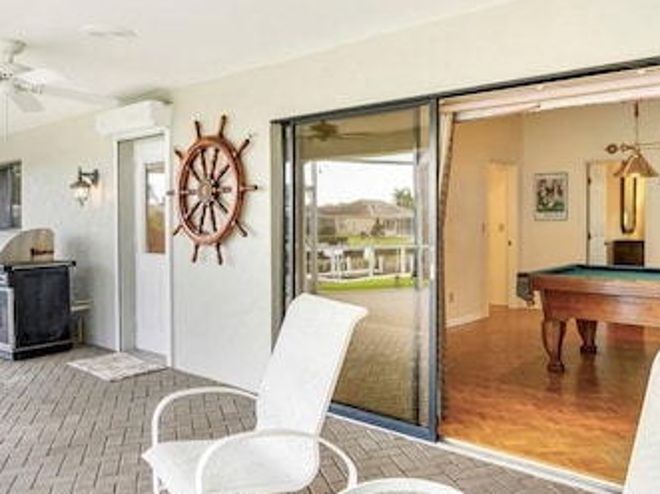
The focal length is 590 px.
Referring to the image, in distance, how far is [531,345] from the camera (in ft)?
20.6

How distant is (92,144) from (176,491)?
17.5 ft

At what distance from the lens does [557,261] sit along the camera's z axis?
27.3ft

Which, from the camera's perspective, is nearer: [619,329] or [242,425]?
[242,425]

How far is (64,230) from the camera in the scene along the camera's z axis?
7292 millimetres

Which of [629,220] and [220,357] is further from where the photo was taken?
[629,220]

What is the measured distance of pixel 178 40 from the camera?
415 cm

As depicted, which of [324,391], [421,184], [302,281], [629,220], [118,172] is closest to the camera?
[324,391]

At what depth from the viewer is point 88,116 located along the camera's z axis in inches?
267

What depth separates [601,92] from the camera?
120 inches

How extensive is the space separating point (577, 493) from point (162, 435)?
2.57m

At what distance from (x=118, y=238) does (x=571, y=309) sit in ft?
15.3

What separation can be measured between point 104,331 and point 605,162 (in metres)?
6.71

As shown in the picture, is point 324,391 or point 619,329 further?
point 619,329

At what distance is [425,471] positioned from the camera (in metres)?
3.30

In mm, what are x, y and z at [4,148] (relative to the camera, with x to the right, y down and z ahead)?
(-4495, -1380, 8431)

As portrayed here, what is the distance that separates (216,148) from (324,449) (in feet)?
8.72

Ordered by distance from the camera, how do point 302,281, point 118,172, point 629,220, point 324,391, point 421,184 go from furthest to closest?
point 629,220 → point 118,172 → point 302,281 → point 421,184 → point 324,391

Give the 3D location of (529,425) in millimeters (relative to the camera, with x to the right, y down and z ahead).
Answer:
(1347, 1198, 3906)

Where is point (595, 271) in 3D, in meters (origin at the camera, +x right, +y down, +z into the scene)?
(2.52, 0.24, 5.44)

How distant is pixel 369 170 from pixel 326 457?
193 cm

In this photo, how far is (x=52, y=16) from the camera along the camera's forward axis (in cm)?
367

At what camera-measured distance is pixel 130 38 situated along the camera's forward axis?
13.5 feet
